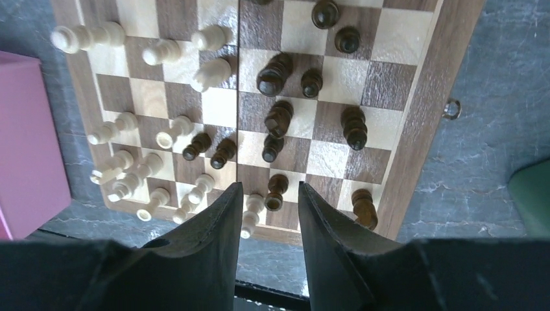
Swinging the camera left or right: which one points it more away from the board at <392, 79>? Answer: Left
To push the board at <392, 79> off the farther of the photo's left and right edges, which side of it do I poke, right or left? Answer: Right
